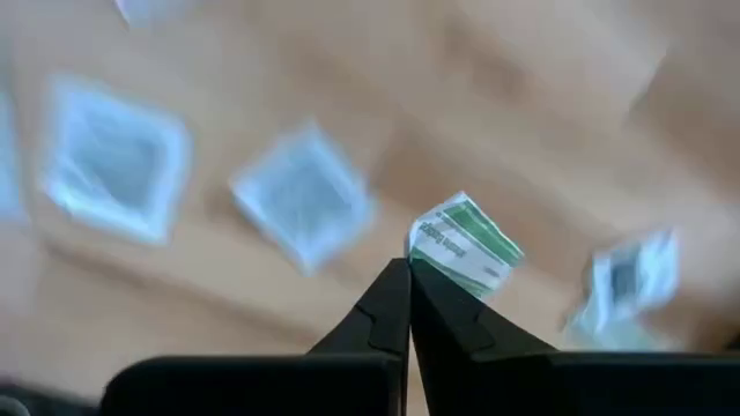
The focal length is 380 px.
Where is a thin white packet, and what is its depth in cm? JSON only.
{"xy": [302, 194], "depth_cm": 18.4}
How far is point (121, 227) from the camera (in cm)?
17.5
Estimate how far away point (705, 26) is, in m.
0.186
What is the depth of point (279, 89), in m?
0.165
